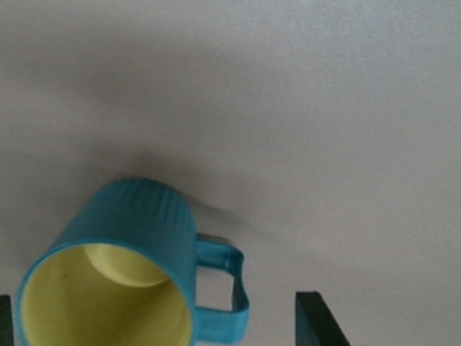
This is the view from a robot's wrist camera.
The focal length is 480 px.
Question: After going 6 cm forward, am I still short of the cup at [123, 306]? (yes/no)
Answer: yes

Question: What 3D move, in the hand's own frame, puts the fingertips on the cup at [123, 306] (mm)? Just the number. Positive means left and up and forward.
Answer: [25, -62, 118]

